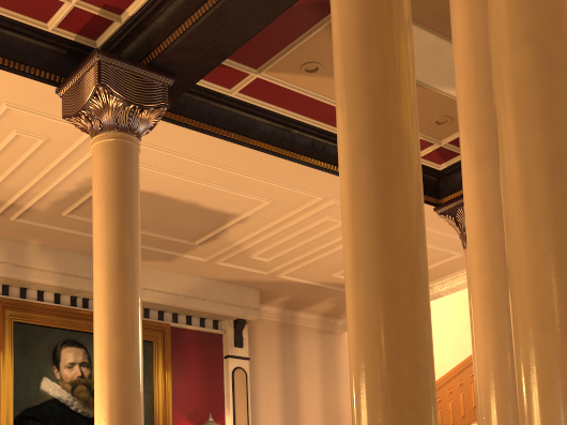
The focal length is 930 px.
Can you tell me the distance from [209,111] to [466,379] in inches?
400

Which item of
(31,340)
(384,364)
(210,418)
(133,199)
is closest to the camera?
(384,364)

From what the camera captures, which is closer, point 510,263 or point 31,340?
point 510,263

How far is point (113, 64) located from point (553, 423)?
16.5ft

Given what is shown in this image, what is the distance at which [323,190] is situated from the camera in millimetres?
10575

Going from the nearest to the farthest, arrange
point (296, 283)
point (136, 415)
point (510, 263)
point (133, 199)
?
point (510, 263)
point (136, 415)
point (133, 199)
point (296, 283)

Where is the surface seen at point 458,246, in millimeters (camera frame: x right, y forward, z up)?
(2275, 12442, -452)

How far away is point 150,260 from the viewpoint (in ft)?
40.3

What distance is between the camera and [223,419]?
1289 centimetres

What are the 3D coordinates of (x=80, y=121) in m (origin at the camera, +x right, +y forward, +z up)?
(-1.54, 7.34, 0.65)

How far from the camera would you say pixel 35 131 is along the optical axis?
9.03 meters

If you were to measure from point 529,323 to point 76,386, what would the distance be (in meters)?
9.32

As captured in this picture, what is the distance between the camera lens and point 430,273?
13368 mm

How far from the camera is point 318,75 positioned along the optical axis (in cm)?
821

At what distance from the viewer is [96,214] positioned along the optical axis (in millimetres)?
6980

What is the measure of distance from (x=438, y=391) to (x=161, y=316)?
5890mm

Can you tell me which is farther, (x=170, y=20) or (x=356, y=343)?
(x=170, y=20)

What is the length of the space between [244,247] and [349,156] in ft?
26.3

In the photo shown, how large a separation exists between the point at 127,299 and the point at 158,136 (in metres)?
2.86

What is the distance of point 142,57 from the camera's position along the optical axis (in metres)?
7.41

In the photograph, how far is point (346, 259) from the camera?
13.0 feet

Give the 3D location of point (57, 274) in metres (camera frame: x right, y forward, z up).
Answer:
(-2.79, 11.61, -0.75)

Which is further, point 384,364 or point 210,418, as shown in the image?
point 210,418
